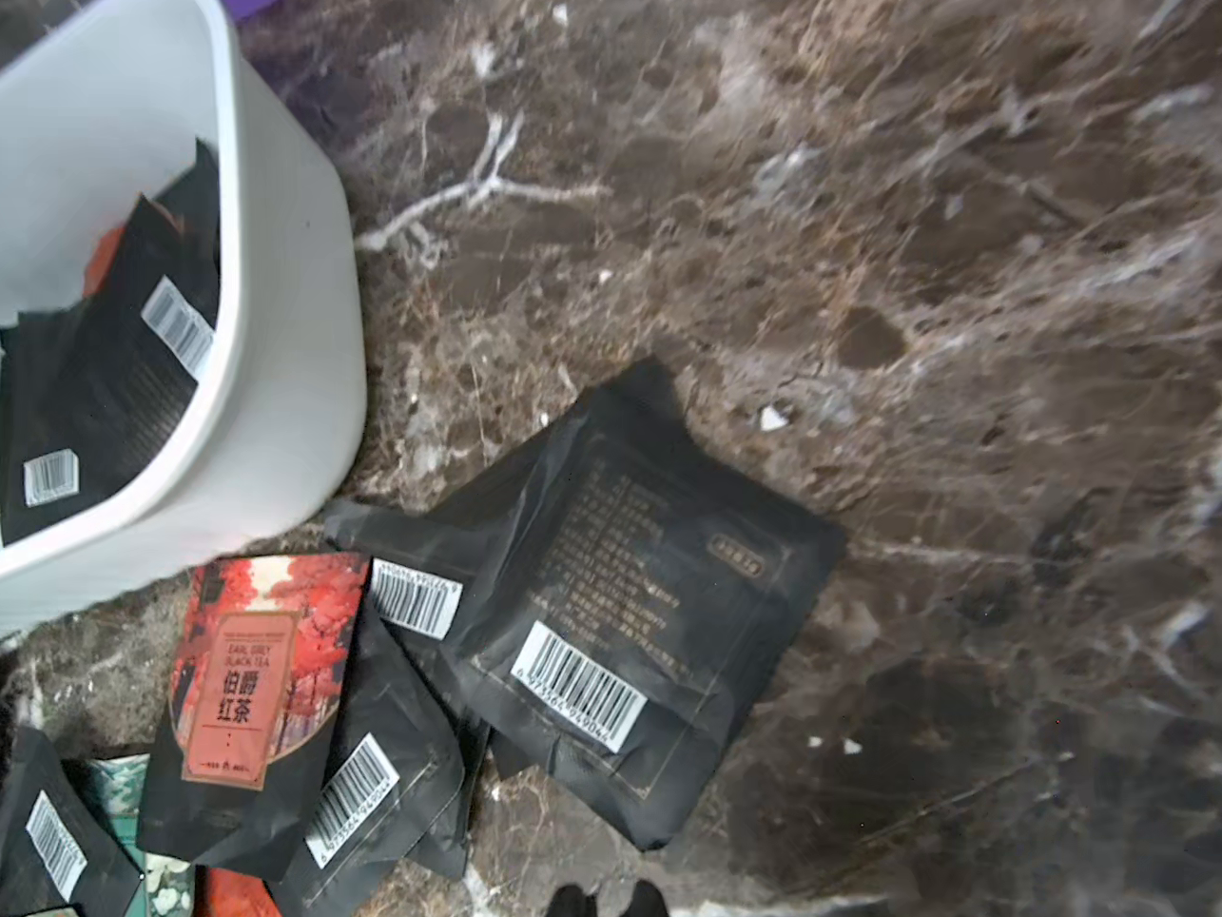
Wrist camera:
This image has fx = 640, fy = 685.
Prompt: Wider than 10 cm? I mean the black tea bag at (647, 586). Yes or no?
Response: No.

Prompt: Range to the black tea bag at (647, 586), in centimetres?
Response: It's 16.6 cm away.

